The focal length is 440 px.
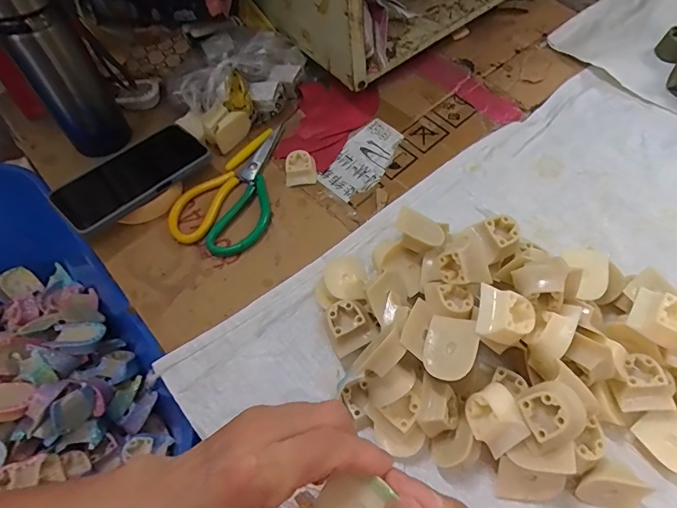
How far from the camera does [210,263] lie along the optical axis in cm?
47.2

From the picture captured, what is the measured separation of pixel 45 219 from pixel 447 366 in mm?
660

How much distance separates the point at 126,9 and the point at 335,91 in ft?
0.83

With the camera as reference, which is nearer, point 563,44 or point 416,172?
point 416,172

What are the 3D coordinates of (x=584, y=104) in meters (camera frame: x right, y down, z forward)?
(0.320, -0.194, 0.546)

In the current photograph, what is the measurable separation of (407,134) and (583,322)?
31.3 cm

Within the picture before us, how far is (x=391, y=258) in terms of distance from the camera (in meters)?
0.42

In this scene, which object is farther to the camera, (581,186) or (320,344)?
(581,186)

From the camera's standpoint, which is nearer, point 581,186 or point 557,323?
point 557,323

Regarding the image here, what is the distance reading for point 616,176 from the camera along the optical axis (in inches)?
18.87

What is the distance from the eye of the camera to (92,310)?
59.5 cm

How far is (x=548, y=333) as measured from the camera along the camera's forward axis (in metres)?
0.32

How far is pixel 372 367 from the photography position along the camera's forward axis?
322 millimetres

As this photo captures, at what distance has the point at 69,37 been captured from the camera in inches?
19.08

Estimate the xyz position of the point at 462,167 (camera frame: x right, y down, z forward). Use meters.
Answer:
(0.147, -0.101, 0.504)

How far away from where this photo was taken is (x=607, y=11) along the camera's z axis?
24.49 inches

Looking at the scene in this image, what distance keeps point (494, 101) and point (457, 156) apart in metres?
0.12

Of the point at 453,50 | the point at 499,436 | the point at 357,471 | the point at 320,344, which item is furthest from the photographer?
the point at 453,50

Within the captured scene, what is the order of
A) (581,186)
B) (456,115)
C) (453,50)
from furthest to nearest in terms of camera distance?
1. (453,50)
2. (456,115)
3. (581,186)

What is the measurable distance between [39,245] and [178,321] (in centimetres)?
45.3

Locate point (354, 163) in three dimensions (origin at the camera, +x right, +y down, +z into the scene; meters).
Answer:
(0.020, -0.110, 0.528)

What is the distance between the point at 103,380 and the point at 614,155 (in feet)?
2.16

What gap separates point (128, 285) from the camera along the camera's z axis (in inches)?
18.56
